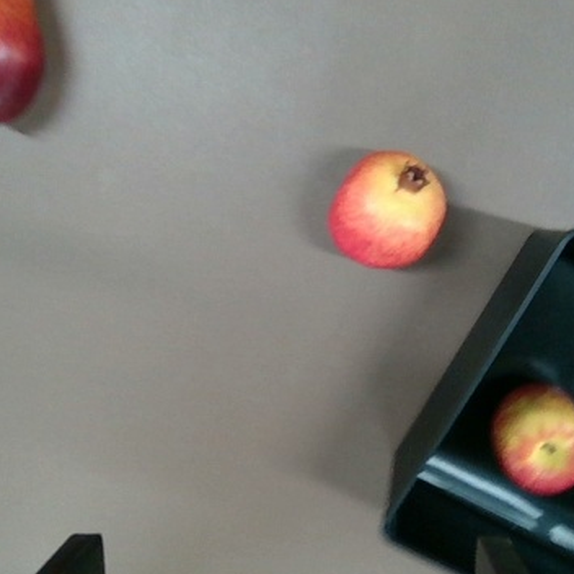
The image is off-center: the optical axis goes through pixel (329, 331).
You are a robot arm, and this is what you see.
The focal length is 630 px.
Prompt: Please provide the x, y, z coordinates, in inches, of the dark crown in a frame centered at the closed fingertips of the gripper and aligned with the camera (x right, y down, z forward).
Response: [2.5, -6.2, 9.1]

